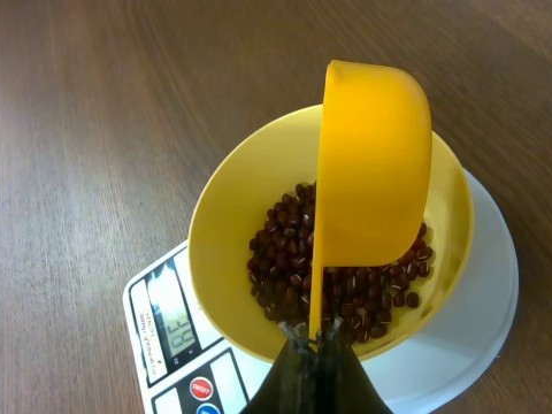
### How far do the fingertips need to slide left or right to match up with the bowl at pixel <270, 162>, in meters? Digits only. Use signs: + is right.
-0.027

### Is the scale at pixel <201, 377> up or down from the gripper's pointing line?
down

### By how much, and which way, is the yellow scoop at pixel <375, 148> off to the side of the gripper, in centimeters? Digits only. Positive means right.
1.5

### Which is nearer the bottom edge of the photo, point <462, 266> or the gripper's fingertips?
the gripper's fingertips

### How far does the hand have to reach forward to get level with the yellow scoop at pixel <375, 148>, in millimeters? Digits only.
34

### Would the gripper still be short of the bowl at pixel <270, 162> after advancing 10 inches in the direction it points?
no

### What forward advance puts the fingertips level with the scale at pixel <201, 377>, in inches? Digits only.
2.8

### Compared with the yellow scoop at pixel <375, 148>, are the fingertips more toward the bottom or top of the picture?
bottom

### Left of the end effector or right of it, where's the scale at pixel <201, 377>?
left

